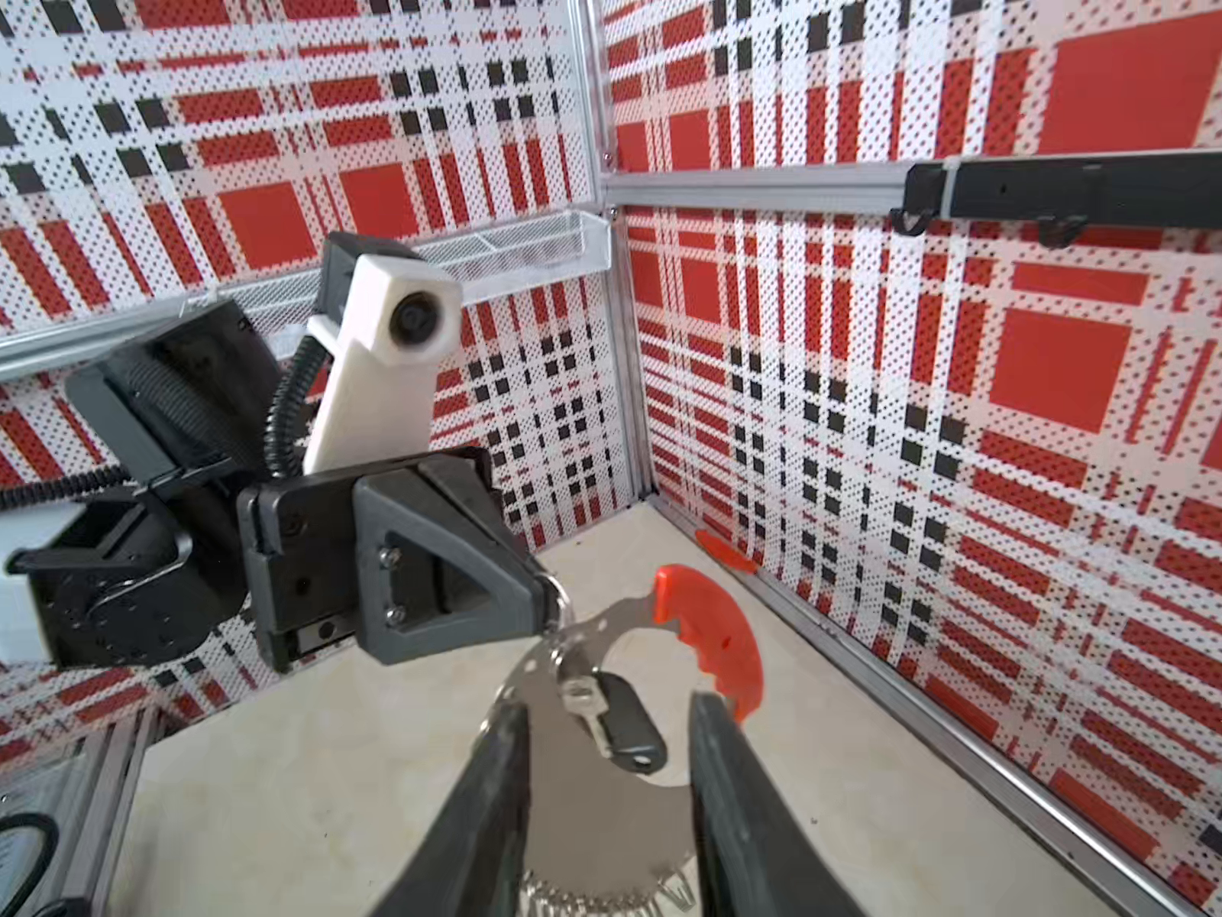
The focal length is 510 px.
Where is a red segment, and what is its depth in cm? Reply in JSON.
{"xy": [1059, 358], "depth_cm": 34.3}
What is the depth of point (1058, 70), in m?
0.292
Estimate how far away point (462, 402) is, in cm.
72.2
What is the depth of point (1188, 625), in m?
0.337
